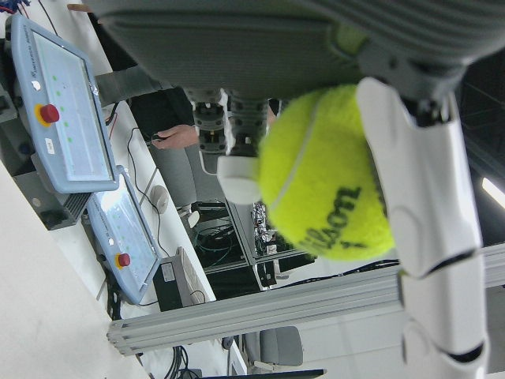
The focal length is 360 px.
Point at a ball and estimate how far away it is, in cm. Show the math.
Pixel: (321, 195)
Opposite edges: (298, 99), (337, 258)
Size in pixels = √((337 − 298)² + (258 − 99)²) = 164 px
Actual size ≈ 4.6 cm
Depth = focal length × actual size ÷ size in pixels = 360 × 4.6 ÷ 164 = 10.1 cm
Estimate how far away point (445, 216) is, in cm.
7.1
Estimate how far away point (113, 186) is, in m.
0.691
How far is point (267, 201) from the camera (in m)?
0.109
